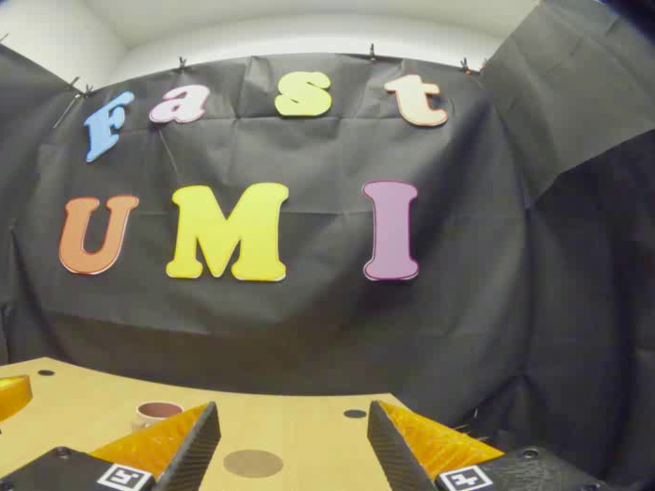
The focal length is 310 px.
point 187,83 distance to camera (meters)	1.016
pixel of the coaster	251,462
